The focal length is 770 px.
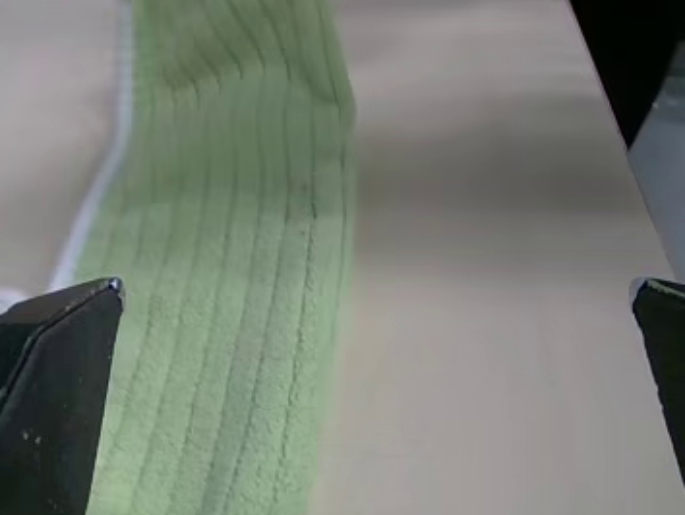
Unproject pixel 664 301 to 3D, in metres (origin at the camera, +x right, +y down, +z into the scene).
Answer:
(0.040, 0.005, 0.096)

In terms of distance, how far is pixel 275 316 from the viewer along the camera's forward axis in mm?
277

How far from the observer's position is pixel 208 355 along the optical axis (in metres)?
0.265

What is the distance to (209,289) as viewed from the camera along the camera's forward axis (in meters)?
0.288

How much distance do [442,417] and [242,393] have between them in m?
0.065

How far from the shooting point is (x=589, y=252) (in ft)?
0.966

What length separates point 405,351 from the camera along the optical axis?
263 mm

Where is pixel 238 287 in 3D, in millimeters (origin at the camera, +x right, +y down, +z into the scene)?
(-39, 11, 289)

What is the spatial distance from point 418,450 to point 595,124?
7.70 inches

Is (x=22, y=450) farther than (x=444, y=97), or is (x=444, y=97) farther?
(x=444, y=97)

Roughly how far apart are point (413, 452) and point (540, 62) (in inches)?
9.74

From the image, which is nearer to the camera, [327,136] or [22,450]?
[22,450]

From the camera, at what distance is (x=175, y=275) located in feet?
0.962

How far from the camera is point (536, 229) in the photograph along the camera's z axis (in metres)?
0.306

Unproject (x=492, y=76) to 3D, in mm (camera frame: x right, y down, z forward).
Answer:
(76, -93, 395)

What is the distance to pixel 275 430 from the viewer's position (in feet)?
0.793

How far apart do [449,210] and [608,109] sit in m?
0.108

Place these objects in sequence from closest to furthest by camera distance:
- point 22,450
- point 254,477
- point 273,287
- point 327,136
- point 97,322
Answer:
point 22,450 < point 97,322 < point 254,477 < point 273,287 < point 327,136

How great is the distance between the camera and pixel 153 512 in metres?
0.222

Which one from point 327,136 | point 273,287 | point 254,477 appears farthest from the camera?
point 327,136

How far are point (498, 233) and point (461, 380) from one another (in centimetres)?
7.6

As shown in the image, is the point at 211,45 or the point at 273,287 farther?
the point at 211,45
